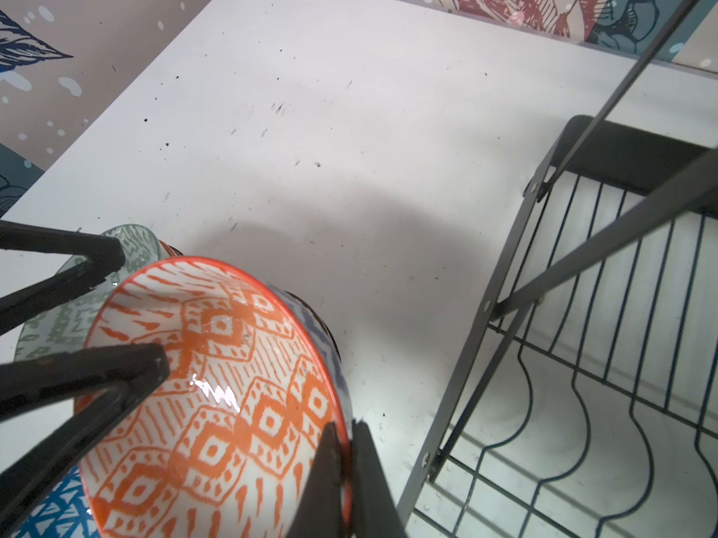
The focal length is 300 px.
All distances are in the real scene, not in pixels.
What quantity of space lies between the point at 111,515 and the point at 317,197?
26.1 cm

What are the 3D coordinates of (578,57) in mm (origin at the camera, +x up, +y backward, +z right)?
(218, -342, 241)

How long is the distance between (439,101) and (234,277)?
32.7 cm

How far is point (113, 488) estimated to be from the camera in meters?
0.113

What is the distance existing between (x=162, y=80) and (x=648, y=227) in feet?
1.745

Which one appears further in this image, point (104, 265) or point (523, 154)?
point (523, 154)

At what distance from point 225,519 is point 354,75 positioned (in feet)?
1.324

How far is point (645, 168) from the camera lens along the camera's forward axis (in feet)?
0.768

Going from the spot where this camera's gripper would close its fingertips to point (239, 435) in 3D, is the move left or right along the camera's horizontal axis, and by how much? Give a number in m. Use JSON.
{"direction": "left", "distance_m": 0.052}

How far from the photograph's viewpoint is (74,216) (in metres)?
0.341

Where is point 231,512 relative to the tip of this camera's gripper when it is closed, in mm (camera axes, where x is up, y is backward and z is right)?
(-44, -27, -48)

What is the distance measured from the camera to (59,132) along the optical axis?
0.417 metres

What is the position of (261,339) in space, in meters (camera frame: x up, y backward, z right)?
(-0.030, -0.137, -0.045)

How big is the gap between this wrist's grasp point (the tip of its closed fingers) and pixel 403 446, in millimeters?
159

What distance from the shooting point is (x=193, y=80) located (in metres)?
0.399

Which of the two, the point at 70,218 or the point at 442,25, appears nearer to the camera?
the point at 70,218

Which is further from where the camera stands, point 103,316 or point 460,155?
point 460,155

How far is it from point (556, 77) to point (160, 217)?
1.496 feet

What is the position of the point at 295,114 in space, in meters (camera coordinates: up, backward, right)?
(0.173, -0.357, -0.077)

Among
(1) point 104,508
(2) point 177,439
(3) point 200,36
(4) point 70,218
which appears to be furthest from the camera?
(3) point 200,36

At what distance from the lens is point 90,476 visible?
4.33 inches

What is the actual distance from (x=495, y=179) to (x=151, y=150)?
0.400 m

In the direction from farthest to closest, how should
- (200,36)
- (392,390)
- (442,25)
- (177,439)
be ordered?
(200,36) → (442,25) → (392,390) → (177,439)

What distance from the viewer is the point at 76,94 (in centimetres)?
41.5

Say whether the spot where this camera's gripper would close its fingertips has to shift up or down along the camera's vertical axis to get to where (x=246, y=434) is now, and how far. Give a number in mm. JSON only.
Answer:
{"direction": "down", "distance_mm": 22}

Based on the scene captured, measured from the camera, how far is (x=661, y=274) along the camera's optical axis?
227 mm

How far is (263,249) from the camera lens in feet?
0.984
